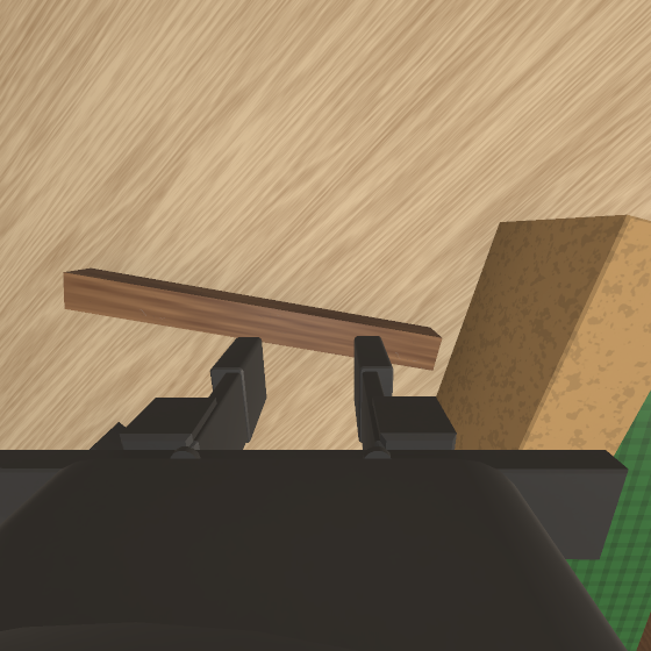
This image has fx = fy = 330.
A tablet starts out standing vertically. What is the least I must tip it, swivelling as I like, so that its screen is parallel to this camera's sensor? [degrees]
Roughly 74°
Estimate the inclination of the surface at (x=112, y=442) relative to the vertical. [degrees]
Roughly 0°
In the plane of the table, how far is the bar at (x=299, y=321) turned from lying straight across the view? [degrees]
Roughly 10°
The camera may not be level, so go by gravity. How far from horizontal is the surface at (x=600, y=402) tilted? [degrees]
Roughly 0°
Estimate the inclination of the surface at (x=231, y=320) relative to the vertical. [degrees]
Roughly 90°
